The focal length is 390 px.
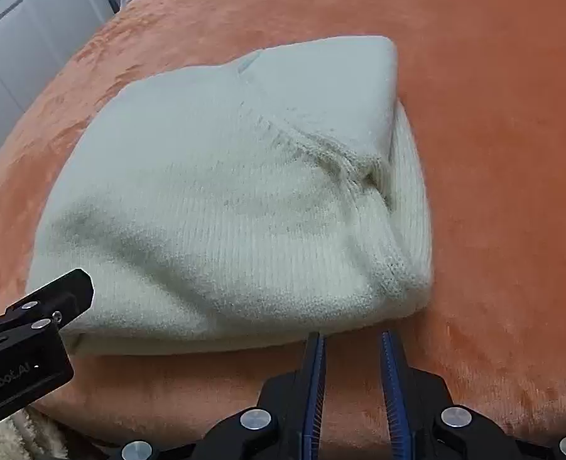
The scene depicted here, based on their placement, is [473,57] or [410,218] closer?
[410,218]

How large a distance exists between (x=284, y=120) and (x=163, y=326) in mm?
125

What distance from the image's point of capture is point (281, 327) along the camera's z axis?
16.3 cm

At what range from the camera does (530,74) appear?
0.275m

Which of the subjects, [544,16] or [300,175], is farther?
[544,16]

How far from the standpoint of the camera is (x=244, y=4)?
1.870ft

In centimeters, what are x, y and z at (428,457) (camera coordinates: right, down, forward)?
(2.7, 4.5, 6.2)

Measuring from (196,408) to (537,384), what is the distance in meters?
0.177

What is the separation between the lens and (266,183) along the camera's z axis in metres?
0.187

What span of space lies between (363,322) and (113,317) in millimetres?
121

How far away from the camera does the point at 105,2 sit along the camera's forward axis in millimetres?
1557

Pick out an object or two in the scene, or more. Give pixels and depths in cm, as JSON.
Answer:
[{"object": "soft white sweater", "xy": [247, 197], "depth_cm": 18.5}]

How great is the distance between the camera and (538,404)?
13.9 centimetres

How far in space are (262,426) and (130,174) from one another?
0.175 metres

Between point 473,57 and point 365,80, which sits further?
point 473,57

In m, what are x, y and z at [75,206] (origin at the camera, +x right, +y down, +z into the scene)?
(-0.121, -0.014, 0.201)

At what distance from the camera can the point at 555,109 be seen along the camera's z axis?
0.795ft

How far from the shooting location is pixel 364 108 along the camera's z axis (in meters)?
0.196
